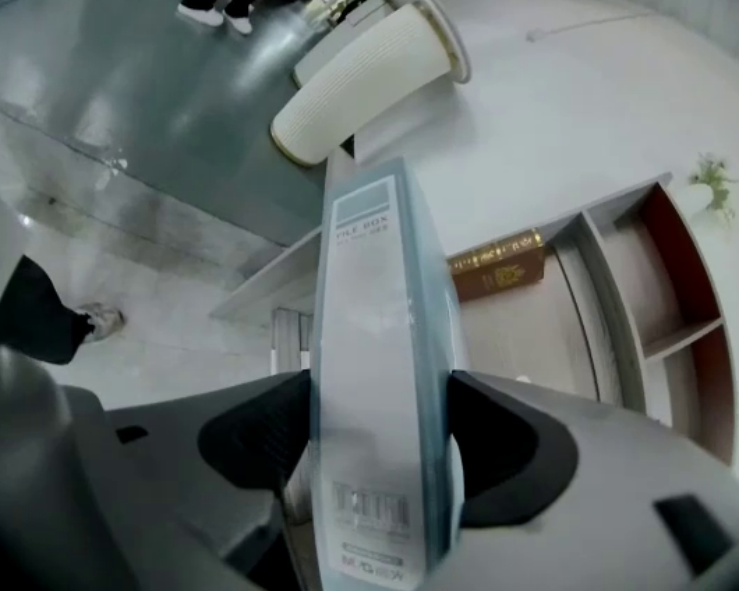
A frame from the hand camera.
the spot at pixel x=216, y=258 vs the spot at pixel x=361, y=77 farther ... The spot at pixel x=216, y=258.
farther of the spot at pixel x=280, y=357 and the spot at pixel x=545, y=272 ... The spot at pixel x=280, y=357.
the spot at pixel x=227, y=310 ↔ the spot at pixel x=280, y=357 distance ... 22.9 cm.
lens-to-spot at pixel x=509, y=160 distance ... 50.7 cm.
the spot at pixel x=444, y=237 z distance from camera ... 61.5 cm.
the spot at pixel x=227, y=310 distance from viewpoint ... 58.9 cm.
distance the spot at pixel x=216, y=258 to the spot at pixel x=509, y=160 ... 105.6 cm.
